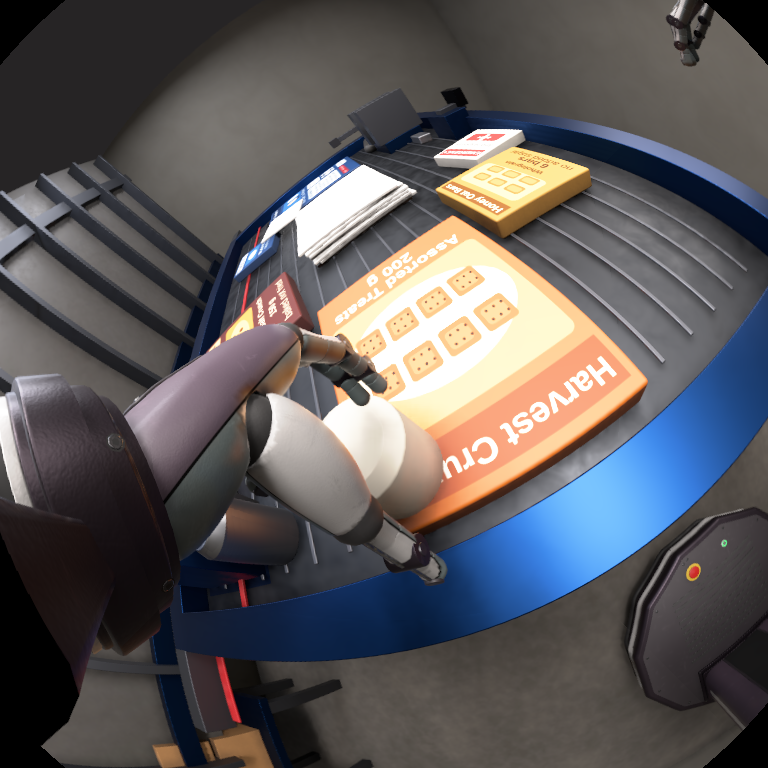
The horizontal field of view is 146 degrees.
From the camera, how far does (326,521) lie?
0.298 ft

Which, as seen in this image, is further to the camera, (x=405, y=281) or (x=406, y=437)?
(x=405, y=281)

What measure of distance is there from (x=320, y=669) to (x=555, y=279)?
1.715 meters

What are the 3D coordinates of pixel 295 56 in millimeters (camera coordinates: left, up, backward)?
(830, 3071, -1510)

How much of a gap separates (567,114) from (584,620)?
133.98 inches

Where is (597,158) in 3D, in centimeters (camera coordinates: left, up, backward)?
(-50.8, 53.7, -44.2)

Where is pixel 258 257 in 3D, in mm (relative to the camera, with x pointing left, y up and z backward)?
(538, 543, -1136)

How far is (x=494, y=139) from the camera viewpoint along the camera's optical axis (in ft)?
2.048

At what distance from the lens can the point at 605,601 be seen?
2.001 feet

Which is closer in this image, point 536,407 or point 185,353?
point 536,407

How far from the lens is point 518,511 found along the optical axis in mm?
290

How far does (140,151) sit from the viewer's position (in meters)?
1.632

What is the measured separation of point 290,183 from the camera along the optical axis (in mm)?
2543

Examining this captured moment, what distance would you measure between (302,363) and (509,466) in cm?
21.6

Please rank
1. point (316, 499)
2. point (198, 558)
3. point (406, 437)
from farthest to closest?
point (198, 558) → point (406, 437) → point (316, 499)

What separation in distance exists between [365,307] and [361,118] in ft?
3.670

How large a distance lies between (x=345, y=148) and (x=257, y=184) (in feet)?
5.092

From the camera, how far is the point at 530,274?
0.354 meters

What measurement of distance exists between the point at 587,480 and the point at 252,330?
0.270 m

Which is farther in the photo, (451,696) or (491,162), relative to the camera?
(451,696)

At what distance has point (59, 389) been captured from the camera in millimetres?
32

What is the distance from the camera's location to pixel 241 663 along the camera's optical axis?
1031 mm

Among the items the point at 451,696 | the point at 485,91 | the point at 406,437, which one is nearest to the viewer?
the point at 406,437
